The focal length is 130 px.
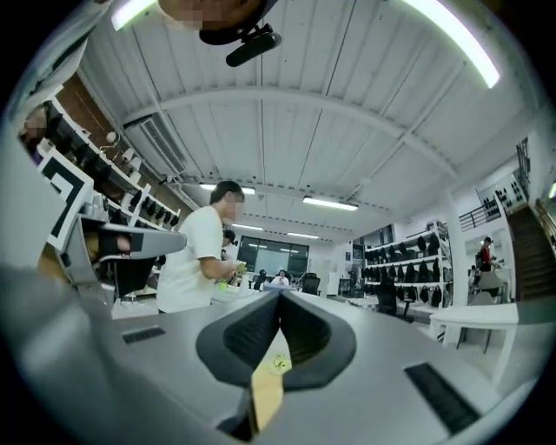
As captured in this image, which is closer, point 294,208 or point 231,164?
point 231,164

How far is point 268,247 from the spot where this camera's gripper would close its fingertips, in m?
5.17

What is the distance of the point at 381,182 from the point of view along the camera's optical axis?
6.907 ft

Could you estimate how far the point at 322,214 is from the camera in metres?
3.80

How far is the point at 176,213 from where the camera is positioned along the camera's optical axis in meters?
2.45

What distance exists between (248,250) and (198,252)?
479.6 cm

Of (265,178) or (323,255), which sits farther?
(323,255)

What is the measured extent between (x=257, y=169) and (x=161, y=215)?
2.10 m

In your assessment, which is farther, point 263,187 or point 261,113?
point 263,187

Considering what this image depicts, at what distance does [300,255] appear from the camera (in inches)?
204.84

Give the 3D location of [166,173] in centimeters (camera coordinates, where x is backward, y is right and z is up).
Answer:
(-223.1, -250.1, 115.6)

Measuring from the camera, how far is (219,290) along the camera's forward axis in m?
1.31

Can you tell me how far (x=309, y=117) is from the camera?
4.463ft

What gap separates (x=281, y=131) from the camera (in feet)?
5.29

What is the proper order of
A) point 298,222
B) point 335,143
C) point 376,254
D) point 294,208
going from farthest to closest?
point 298,222, point 294,208, point 376,254, point 335,143

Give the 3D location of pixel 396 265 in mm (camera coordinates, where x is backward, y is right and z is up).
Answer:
(-2036, 2290, -779)

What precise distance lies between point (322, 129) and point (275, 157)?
2.944ft

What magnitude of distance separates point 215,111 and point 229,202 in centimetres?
159.1

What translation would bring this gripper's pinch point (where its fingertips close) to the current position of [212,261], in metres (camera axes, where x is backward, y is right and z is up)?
(-0.442, -0.302, -0.107)

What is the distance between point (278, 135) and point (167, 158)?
2058 millimetres

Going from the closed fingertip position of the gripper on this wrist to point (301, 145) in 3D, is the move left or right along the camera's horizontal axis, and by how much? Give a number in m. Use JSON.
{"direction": "right", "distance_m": 0.330}

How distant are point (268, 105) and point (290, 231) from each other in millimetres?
3875

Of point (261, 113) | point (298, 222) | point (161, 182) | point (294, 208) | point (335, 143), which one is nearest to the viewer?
point (261, 113)

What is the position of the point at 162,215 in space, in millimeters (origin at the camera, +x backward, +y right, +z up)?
(-2025, -2284, 195)

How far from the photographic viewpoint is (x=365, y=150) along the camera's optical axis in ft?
5.30

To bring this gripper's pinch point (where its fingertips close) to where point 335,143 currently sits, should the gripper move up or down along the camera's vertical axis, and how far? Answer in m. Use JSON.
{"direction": "up", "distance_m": 1.248}

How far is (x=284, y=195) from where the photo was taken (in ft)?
9.16
